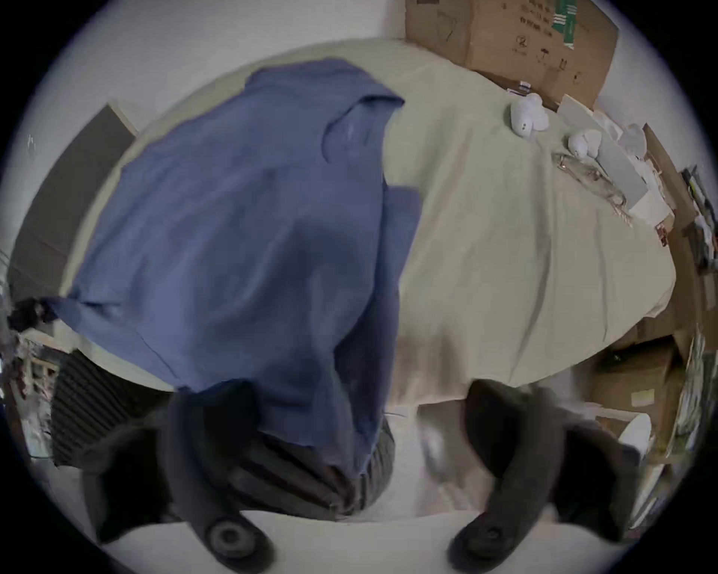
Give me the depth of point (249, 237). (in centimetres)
18.0

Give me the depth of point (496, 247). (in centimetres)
12.4

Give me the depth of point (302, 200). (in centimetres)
18.4

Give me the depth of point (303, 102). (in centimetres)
19.8

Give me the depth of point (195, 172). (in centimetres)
18.6

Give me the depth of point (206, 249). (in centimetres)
17.7

